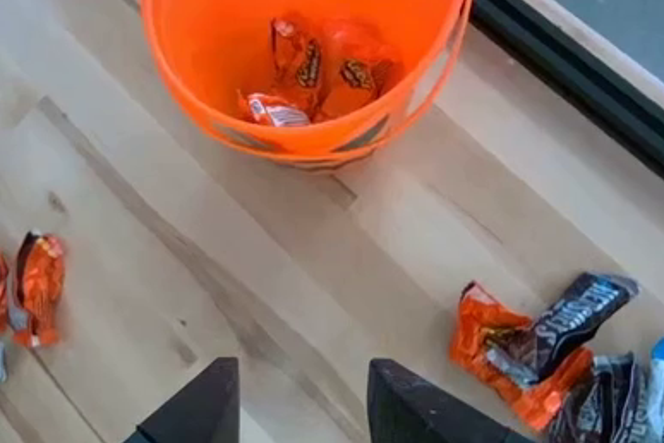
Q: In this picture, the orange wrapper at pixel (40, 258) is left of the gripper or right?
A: From the hand's current position, the orange wrapper at pixel (40, 258) is to the left.
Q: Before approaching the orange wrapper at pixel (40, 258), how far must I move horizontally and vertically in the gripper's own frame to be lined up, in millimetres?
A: To line the gripper up with the orange wrapper at pixel (40, 258) in its own frame, it should move 161 millimetres to the left and 53 millimetres down.
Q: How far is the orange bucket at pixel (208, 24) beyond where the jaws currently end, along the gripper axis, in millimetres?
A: In the pointing direction, the distance still to close between the jaws and the orange bucket at pixel (208, 24) is 252 millimetres.
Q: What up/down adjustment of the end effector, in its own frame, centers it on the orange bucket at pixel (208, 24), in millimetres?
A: For the arm to point straight at the orange bucket at pixel (208, 24), its up/down shift in the gripper frame is 88 millimetres up.
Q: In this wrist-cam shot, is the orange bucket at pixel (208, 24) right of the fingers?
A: No.
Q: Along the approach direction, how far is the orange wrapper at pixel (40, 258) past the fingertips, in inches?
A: Counting only the direction the gripper points, the orange wrapper at pixel (40, 258) is ahead of the jaw tips by 10.4 inches.
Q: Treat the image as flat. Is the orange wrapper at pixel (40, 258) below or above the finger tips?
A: The orange wrapper at pixel (40, 258) appears above the finger tips in the image.
